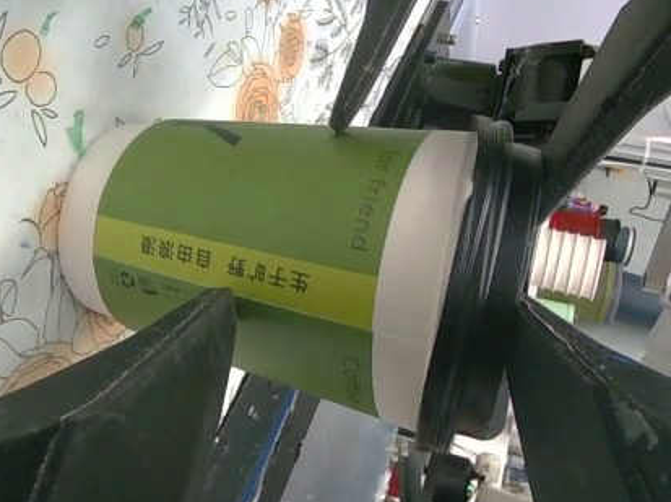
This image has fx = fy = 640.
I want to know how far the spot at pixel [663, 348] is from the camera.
~1003 mm.

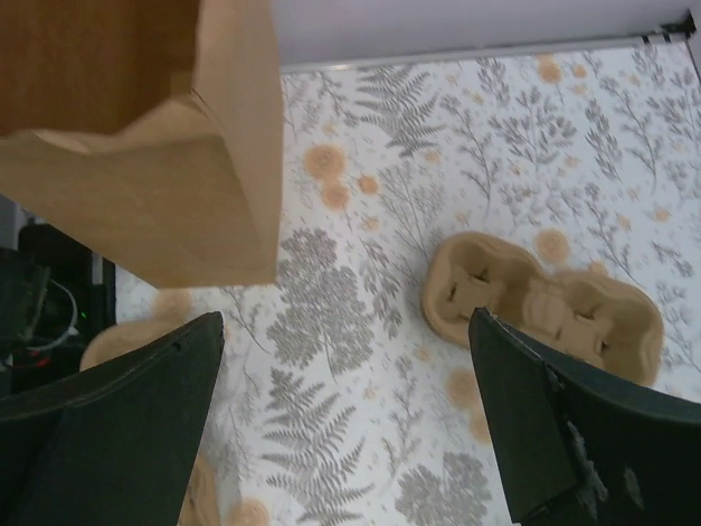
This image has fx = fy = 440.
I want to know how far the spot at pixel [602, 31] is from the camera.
~588 mm.

